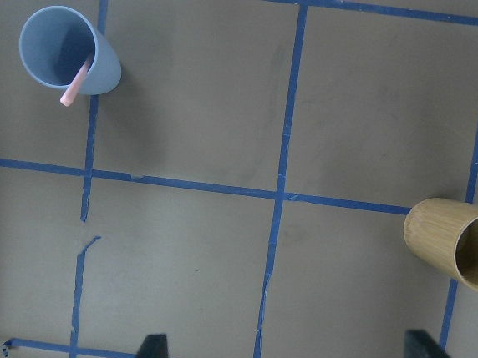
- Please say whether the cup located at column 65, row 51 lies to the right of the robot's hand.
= no
